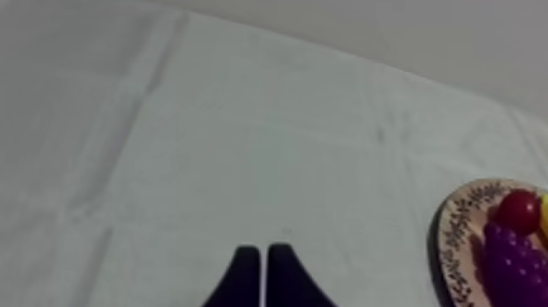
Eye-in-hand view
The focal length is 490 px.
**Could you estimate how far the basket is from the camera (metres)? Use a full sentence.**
I can't tell, because I don't see any basket.

**need distance the surface at [83, 253] to the surface at [73, 19]
(in metres) Use a full sentence.**
Going straight from the surface at [83, 253] to the surface at [73, 19] covers 0.354 m.

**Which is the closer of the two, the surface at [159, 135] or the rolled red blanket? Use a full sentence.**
This photo doesn't show any rolled red blanket.

**Judging from the image, how far is the surface at [142, 284] from the surface at [376, 277] (metres)? Use a full sentence.**
From the surface at [142, 284] to the surface at [376, 277] it is 0.188 m.

